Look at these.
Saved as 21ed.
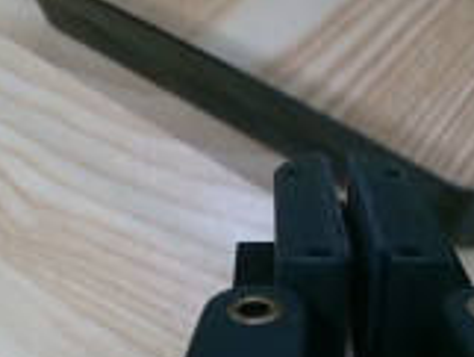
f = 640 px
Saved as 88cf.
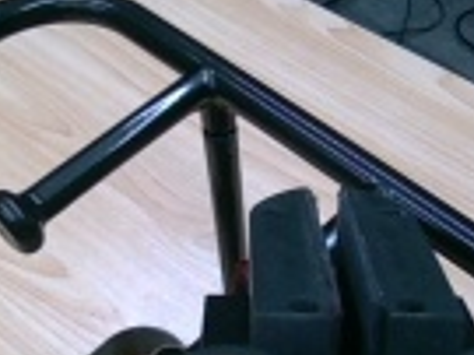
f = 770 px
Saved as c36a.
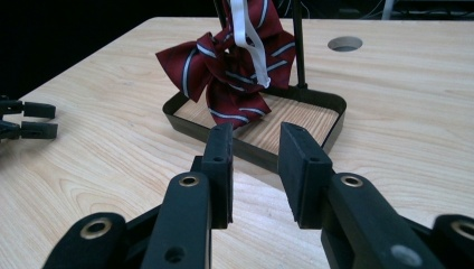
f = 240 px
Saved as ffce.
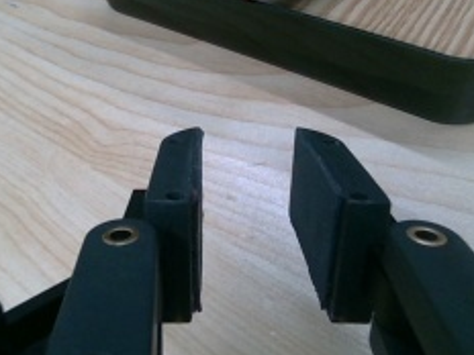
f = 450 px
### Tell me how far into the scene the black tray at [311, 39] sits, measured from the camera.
15.6 cm

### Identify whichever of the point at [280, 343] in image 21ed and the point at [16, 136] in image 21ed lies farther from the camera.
The point at [16, 136] in image 21ed

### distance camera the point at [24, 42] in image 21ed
25.0 cm

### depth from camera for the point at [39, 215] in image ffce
16.6 cm

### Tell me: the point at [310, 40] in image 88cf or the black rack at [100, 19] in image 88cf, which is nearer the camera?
The black rack at [100, 19] in image 88cf

